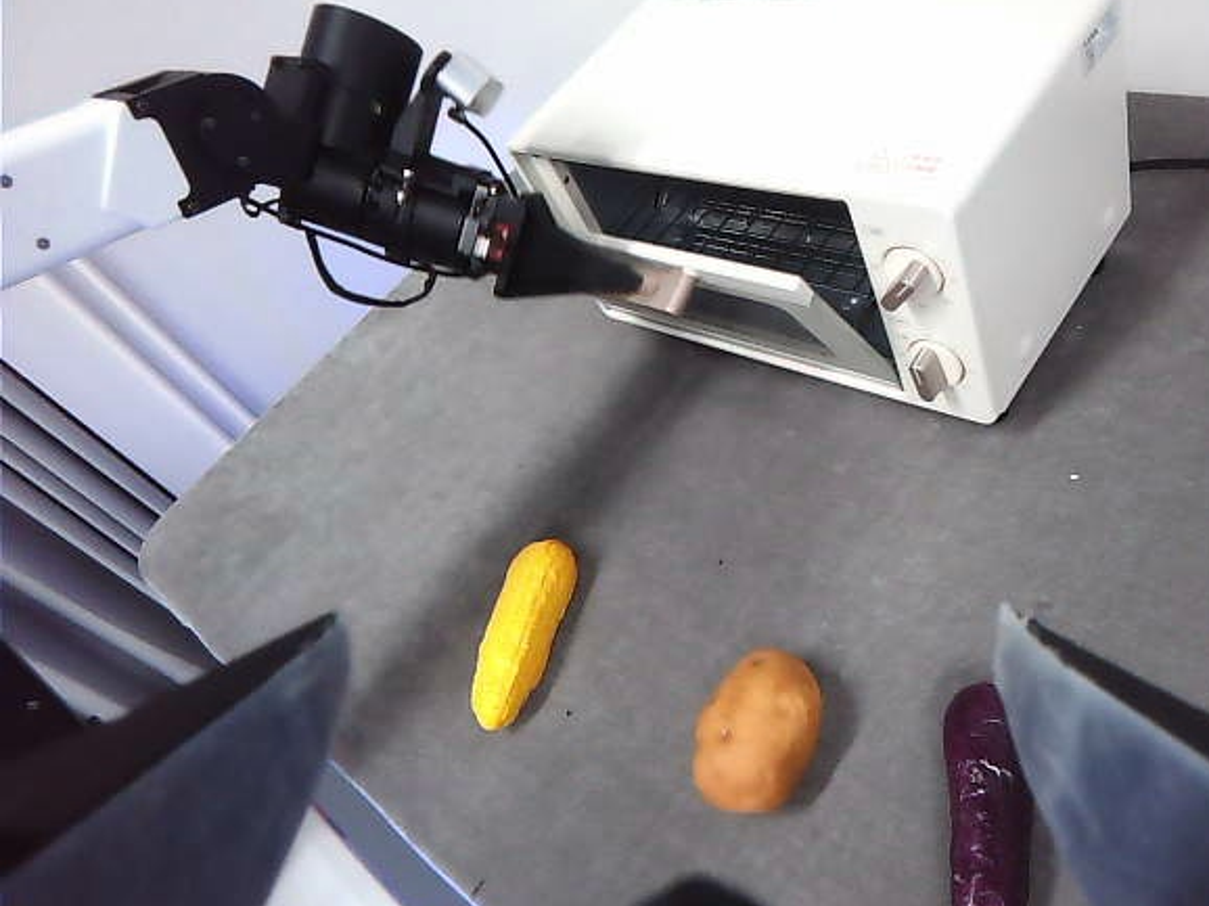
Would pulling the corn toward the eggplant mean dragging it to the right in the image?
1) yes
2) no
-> 1
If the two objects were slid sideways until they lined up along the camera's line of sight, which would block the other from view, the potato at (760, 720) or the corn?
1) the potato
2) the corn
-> 1
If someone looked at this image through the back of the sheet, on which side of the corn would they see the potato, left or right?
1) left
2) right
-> 1
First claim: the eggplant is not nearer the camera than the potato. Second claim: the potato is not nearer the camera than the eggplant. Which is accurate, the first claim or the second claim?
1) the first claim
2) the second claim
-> 1
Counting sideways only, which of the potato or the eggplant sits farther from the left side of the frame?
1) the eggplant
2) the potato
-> 1
